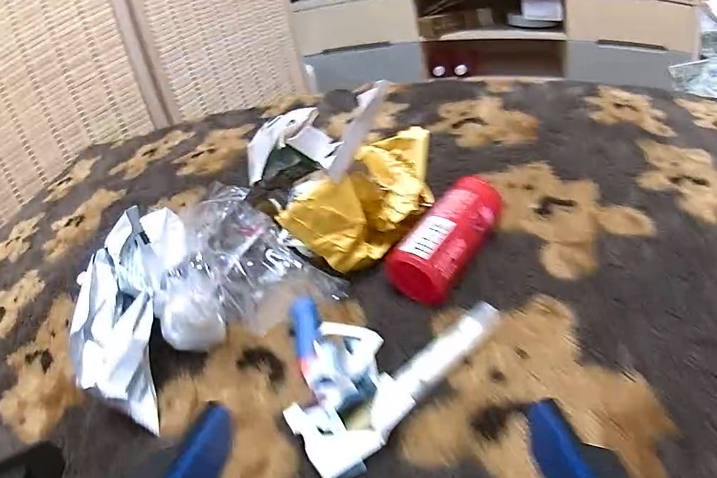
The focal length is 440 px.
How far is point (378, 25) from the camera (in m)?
1.33
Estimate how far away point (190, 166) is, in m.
0.45
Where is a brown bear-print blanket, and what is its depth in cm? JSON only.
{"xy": [630, 323], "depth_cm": 19.6}
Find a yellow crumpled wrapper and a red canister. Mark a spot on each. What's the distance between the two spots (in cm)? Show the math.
Yellow crumpled wrapper: pixel (371, 201), depth ≈ 24.5 cm
Red canister: pixel (443, 244), depth ≈ 22.8 cm
Difference across the image ≈ 4.6 cm
Depth difference = 24.5 − 22.8 = 1.7 cm
Total distance = √(difference across the image² + depth difference²) = √(4.6² + 1.7²) = 4.9 cm
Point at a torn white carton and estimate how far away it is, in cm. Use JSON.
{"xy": [378, 395], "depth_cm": 17.2}
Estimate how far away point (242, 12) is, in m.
0.84
